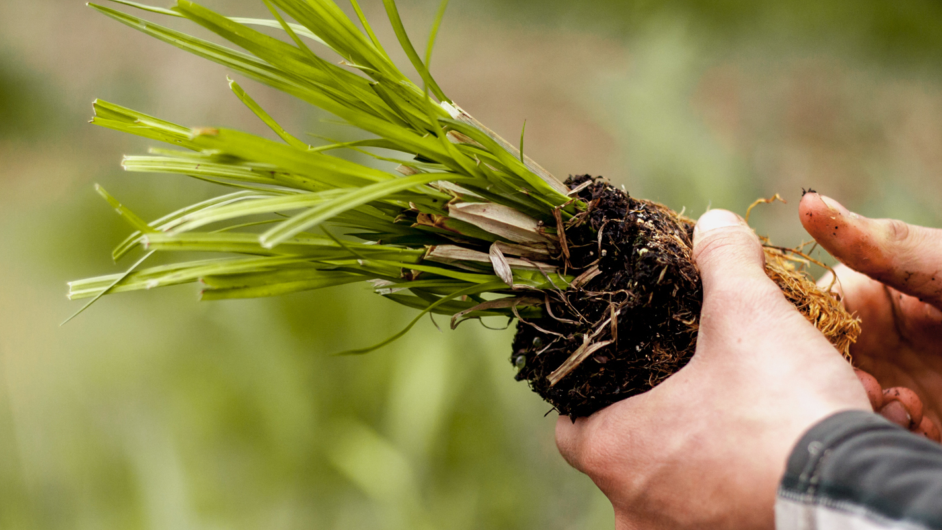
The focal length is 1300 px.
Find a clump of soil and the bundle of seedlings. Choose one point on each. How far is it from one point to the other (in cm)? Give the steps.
Clump of soil: pixel (633, 304), depth ≈ 42.9 cm
Bundle of seedlings: pixel (407, 196), depth ≈ 42.8 cm
Gap across the image ≈ 8.3 cm
Depth gap = 42.9 - 42.8 = 0.1 cm
Straight-line distance = sqrt(gap across the image^2 + depth gap^2) = sqrt(8.3^2 + 0.1^2) = 8.3 cm
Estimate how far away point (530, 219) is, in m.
0.448
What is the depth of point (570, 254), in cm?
45.1
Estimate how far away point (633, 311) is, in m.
0.430
